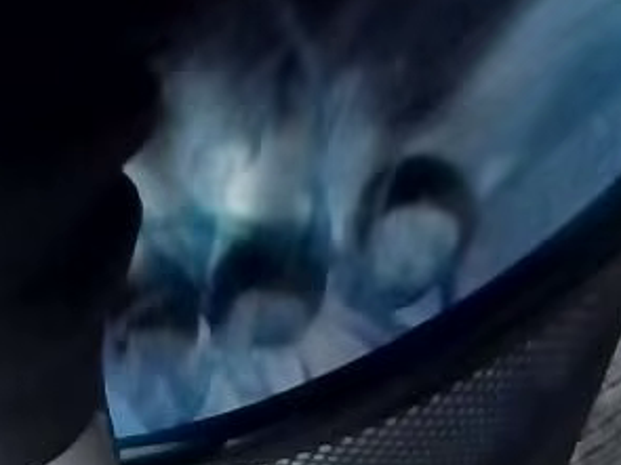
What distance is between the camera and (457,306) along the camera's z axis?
0.097m

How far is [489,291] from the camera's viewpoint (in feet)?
0.317

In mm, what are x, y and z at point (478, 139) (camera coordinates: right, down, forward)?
(30, -16, 134)

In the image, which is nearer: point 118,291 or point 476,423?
point 118,291

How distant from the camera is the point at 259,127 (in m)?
0.144

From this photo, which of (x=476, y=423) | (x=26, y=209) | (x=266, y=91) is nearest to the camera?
(x=26, y=209)

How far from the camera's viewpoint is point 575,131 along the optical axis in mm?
130

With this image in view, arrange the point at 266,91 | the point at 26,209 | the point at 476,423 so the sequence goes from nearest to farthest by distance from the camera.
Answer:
the point at 26,209
the point at 476,423
the point at 266,91

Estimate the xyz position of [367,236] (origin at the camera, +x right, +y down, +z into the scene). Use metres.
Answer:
(0.011, 0.001, 0.134)

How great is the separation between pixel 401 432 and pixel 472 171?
2.12 inches

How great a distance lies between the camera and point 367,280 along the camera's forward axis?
133mm

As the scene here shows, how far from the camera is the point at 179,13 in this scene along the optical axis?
0.252 feet

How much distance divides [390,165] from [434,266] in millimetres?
22

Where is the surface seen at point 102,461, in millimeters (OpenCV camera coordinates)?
(-26, 29, 75)

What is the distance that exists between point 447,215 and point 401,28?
1.38 inches

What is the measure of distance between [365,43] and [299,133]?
0.021m

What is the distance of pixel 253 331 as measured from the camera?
0.434ft

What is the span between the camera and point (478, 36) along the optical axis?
0.429ft

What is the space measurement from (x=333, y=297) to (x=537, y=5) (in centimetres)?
6.0

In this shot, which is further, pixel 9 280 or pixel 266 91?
pixel 266 91

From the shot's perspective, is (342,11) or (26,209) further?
(342,11)

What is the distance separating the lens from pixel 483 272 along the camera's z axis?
12.9 cm
